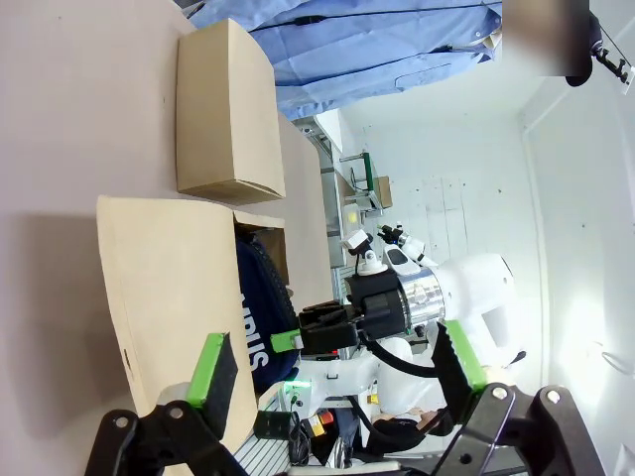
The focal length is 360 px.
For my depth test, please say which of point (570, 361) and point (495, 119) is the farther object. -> point (495, 119)
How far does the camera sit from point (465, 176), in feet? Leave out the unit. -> 10.8
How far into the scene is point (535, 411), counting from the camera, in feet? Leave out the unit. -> 0.3
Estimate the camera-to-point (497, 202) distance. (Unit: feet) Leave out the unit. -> 10.5
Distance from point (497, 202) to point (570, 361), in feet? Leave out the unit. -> 5.4
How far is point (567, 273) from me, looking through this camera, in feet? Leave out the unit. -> 8.4
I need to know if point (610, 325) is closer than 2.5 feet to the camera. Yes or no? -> No
